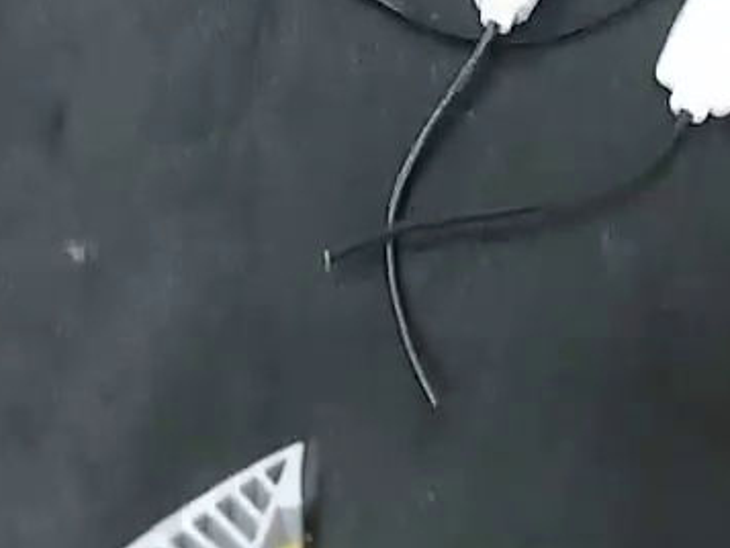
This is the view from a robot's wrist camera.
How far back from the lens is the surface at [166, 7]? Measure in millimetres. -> roughly 300 millimetres
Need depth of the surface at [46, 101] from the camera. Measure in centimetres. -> roughly 29.2 centimetres
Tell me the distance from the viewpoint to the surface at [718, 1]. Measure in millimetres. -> roughly 308 millimetres
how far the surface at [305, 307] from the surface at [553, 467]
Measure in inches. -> roughly 3.6 inches
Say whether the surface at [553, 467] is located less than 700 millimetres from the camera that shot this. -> yes
